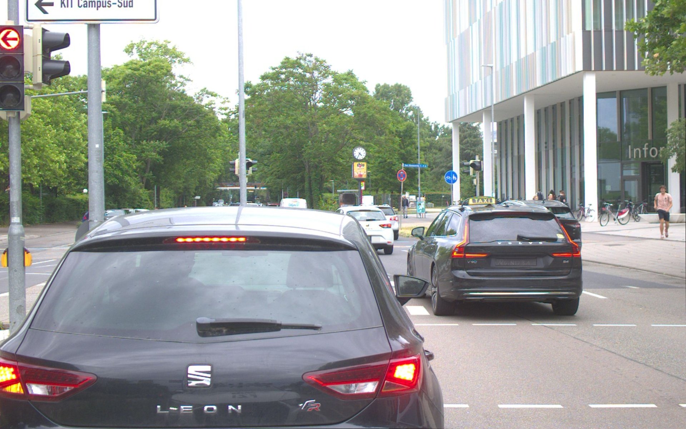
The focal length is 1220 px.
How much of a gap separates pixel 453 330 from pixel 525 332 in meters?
0.82

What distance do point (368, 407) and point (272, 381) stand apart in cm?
36

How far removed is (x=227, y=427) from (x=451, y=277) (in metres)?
11.5

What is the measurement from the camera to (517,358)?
1163 centimetres

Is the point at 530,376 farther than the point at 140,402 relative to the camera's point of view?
Yes

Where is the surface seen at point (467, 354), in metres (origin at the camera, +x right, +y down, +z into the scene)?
(1.24, 1.40, 11.95)

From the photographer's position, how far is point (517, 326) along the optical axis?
14623mm

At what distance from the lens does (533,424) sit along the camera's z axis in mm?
8185

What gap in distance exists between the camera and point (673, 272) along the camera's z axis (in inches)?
1034

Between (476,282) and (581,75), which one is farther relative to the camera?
(581,75)

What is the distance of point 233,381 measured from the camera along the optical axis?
159 inches

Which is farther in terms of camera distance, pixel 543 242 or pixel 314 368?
pixel 543 242

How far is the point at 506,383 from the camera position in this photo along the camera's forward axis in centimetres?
1012

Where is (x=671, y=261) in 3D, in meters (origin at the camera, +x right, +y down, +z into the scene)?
(8.08, 1.25, 29.89)

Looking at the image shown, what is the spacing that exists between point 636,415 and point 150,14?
31.4 ft

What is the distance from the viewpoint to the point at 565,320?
15550 mm

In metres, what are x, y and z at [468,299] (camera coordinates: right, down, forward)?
(1.54, 1.06, 14.69)

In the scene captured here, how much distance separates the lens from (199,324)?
4133 millimetres

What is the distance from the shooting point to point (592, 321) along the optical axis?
606 inches

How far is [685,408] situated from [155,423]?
5.83 m

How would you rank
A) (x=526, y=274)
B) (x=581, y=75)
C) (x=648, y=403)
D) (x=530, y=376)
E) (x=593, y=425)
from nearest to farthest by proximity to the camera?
(x=593, y=425) → (x=648, y=403) → (x=530, y=376) → (x=526, y=274) → (x=581, y=75)

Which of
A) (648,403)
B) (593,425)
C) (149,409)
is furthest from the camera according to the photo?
(648,403)

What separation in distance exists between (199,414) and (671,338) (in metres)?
10.4
